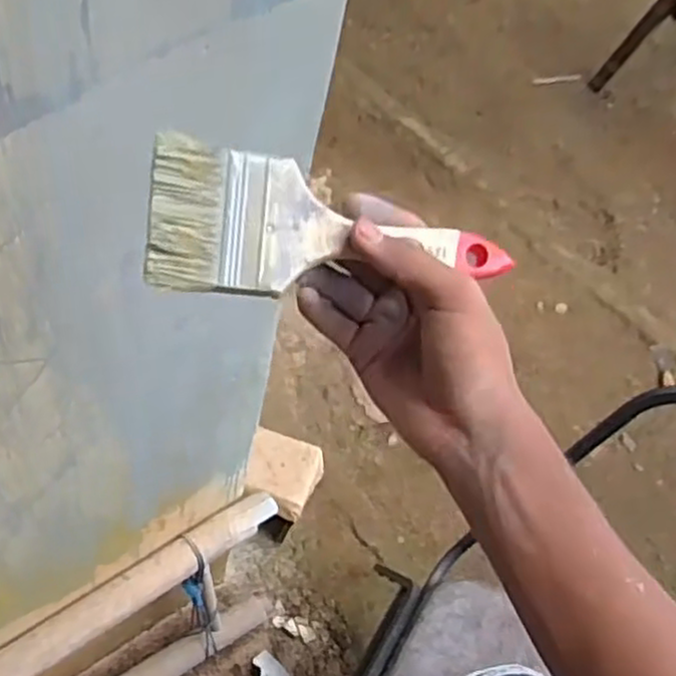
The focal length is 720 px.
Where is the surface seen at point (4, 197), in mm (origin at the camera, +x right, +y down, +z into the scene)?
(-236, -98, 510)

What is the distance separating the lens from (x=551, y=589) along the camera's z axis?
40.8cm

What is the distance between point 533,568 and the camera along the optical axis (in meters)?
0.410

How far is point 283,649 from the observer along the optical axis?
157.8cm

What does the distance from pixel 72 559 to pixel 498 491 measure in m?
0.772

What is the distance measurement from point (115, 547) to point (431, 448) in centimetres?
79.0

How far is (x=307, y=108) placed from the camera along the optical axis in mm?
692

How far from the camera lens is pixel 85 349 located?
0.682m

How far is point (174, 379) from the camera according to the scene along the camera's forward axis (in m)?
0.857

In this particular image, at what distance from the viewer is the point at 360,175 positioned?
2506mm

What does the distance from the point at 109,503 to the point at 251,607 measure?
635mm

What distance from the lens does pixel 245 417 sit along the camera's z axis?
1050 millimetres

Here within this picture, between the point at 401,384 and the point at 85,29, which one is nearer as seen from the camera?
the point at 401,384

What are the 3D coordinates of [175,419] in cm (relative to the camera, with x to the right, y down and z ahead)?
(-21.0, 10.5, 91.4)

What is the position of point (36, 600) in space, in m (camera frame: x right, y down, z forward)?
(-0.455, 0.392, 0.984)

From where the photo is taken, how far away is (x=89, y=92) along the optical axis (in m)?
0.516

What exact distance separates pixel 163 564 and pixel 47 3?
900 mm

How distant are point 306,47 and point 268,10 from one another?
6.0 centimetres

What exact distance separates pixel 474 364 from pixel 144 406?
0.539m
